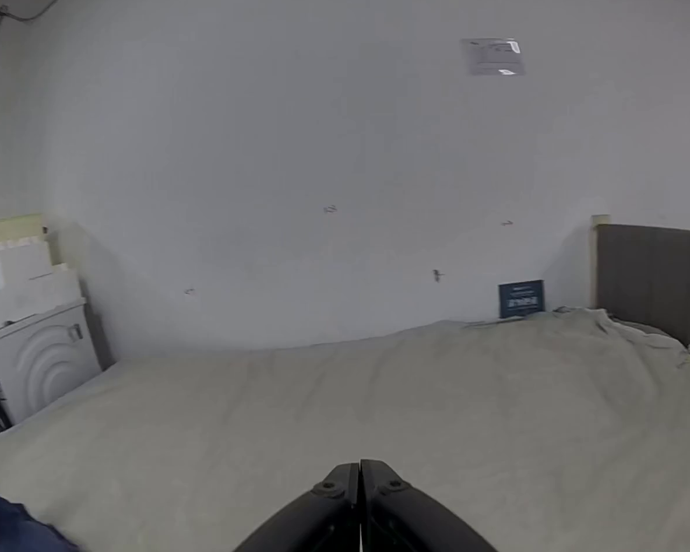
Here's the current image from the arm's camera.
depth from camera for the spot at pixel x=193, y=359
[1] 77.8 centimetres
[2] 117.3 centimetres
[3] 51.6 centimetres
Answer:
2
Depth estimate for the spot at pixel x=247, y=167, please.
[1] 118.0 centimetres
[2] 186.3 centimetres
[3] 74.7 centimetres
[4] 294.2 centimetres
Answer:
1
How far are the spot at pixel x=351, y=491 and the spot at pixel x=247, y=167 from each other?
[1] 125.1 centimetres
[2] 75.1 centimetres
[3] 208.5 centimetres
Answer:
1
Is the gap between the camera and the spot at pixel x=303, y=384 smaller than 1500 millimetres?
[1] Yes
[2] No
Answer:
1
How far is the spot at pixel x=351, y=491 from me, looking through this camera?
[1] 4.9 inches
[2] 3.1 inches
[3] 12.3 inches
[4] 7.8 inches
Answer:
2
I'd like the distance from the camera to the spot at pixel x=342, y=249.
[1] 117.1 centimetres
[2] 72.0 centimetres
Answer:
1
